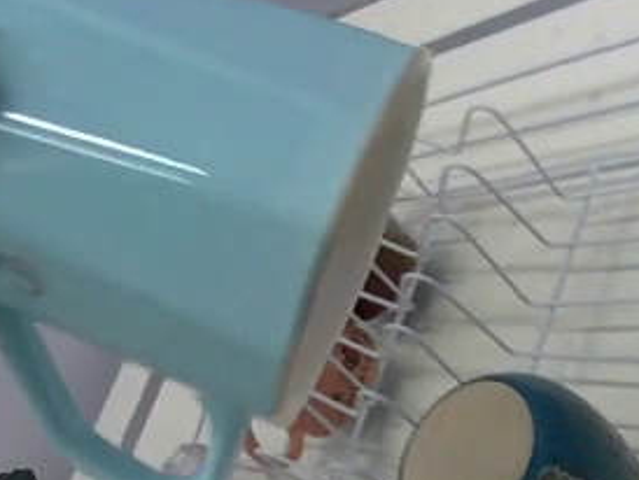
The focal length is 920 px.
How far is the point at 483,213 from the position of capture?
0.551 m

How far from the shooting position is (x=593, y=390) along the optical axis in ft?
1.379

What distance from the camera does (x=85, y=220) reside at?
16.0 cm

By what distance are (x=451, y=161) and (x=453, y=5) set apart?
6.37 inches

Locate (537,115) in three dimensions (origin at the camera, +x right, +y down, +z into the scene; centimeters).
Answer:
(12.8, -7.2, 56.0)

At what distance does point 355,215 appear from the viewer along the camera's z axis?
0.162 m

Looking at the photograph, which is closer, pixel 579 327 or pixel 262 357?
pixel 262 357

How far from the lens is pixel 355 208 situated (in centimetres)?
16.0

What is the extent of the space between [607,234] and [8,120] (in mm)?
366

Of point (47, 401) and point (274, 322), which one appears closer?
point (274, 322)

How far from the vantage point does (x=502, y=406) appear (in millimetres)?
334

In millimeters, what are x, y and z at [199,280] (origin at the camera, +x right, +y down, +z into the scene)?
(-21, 7, 157)

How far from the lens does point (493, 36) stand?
0.644 meters

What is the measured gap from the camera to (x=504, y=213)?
53.5 centimetres

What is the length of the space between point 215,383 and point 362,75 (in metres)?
0.062

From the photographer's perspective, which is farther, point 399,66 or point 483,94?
point 483,94

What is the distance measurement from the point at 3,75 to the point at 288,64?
1.93 inches

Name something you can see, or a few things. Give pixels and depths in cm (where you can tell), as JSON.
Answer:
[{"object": "light blue mug", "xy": [157, 161], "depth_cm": 15.5}, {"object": "reddish-brown tumbler", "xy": [346, 366]}]
